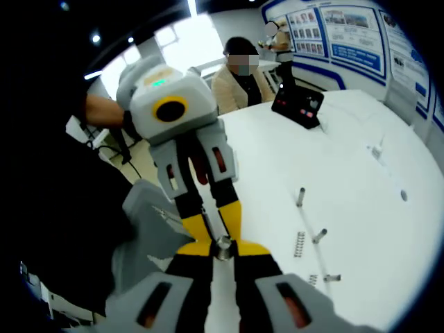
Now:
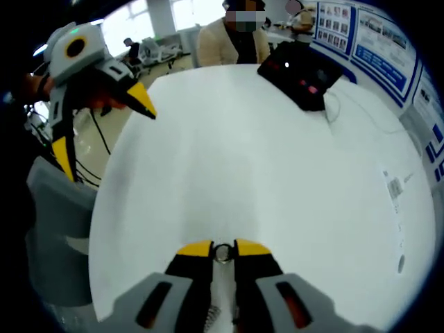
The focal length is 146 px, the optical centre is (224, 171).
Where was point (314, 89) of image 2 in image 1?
[310, 113]
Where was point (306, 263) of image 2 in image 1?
[333, 200]
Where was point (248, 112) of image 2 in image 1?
[278, 139]
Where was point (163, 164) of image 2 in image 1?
[243, 175]
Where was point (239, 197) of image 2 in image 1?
[291, 179]
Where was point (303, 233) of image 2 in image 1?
[325, 187]
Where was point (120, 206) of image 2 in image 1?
hidden
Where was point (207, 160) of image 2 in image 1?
[268, 167]
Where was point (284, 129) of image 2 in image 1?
[300, 143]
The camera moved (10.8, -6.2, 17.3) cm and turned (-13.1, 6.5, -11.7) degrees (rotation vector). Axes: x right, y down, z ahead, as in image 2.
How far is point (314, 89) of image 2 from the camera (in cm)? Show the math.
In image 1: (310, 113)
Lens distortion: too large to triangulate
Estimated depth ≈ 22.8 cm
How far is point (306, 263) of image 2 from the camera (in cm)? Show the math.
In image 1: (333, 200)
Lens distortion: too large to triangulate
Estimated depth ≈ 12.5 cm
